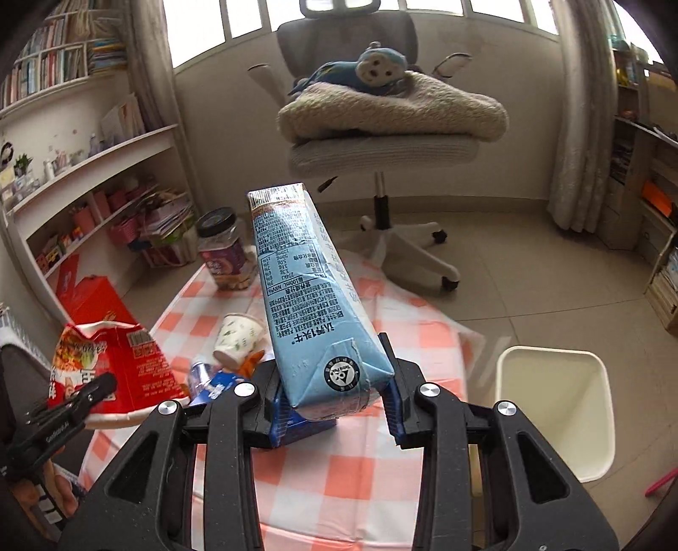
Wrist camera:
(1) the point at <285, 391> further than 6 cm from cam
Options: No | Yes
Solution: Yes
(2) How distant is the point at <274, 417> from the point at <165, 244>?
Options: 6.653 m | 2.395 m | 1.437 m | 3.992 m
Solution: 1.437 m
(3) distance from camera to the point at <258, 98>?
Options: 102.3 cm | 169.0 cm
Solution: 102.3 cm
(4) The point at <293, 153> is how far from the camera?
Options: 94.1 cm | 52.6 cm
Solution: 52.6 cm
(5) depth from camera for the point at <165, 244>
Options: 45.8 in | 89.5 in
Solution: 45.8 in
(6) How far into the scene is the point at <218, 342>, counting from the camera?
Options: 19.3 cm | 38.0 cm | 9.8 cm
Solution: 38.0 cm
